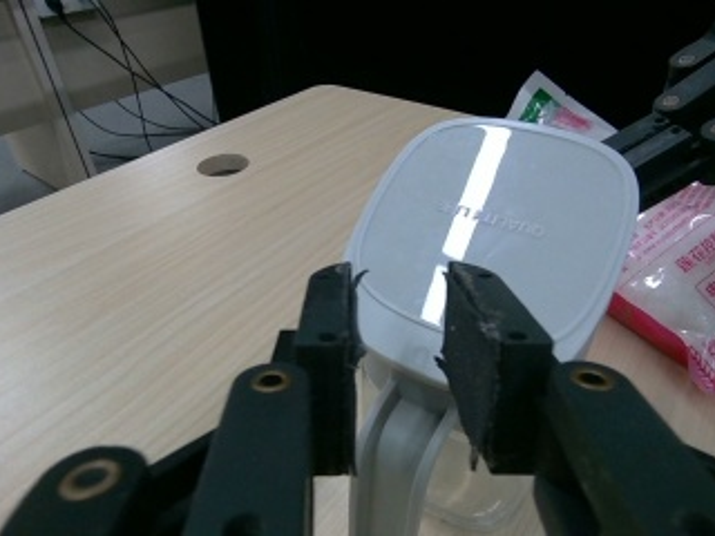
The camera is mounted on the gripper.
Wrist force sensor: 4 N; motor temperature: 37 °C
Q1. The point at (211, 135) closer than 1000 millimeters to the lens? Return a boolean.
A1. true

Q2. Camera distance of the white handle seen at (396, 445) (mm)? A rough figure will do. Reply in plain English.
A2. The camera sees the white handle seen at (396, 445) at a depth of 134 millimeters.

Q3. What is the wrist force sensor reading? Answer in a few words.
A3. 4 N

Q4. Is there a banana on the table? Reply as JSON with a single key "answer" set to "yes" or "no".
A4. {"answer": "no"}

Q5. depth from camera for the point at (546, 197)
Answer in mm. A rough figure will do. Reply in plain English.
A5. In camera coordinates, the point at (546, 197) has a depth of 136 millimeters.

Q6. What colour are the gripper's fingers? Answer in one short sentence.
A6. The gripper's fingers are black.

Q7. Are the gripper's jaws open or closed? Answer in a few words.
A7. They are open.

